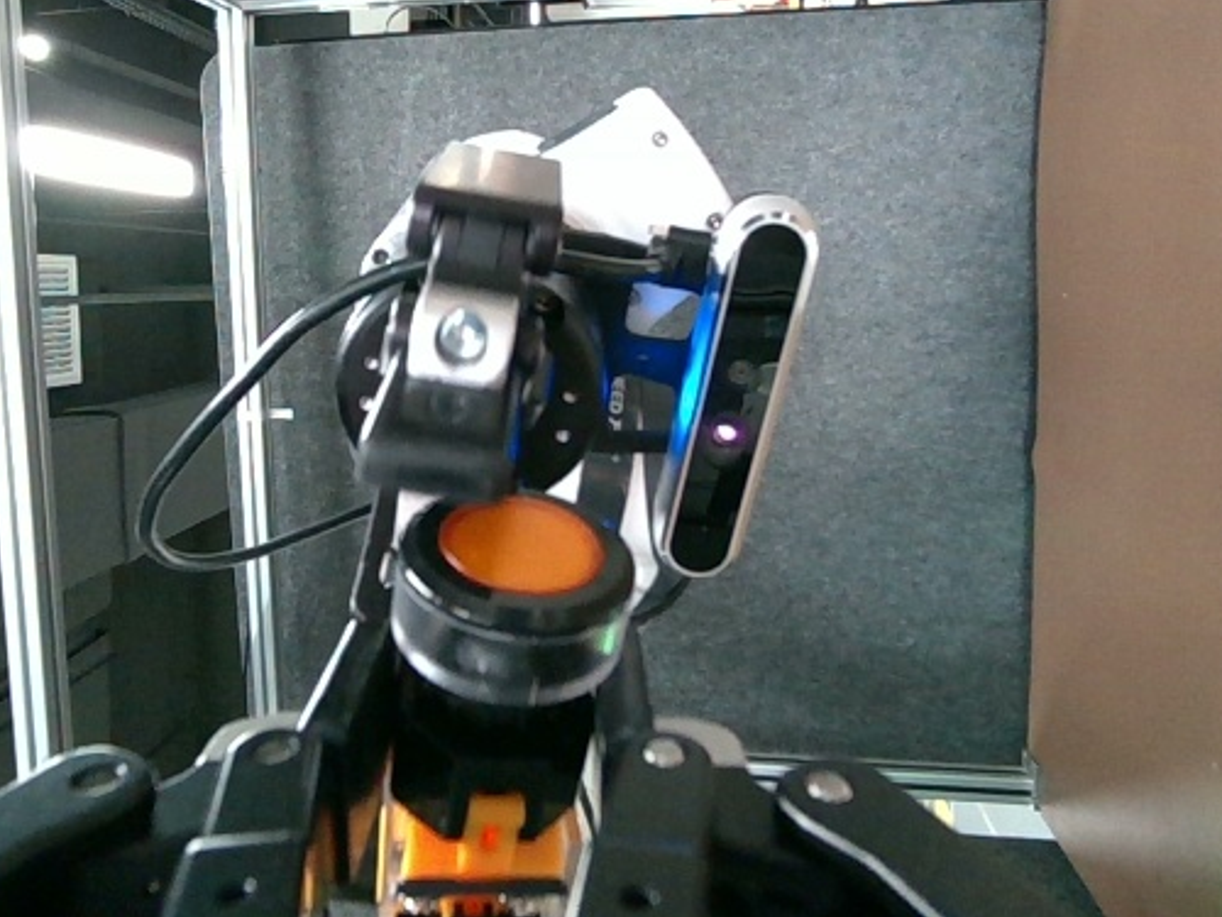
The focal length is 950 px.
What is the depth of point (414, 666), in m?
0.14
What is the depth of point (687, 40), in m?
1.43
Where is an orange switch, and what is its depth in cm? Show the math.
Location: (507, 578)
Opposite edges: (438, 546), (604, 546)
Apparent size = 604 - 438 = 166 px
True size ~ 2.5 cm
Distance from the camera = focal length * true size / apparent size = 950 * 2.5 / 166 = 14.3 cm
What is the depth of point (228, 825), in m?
0.10
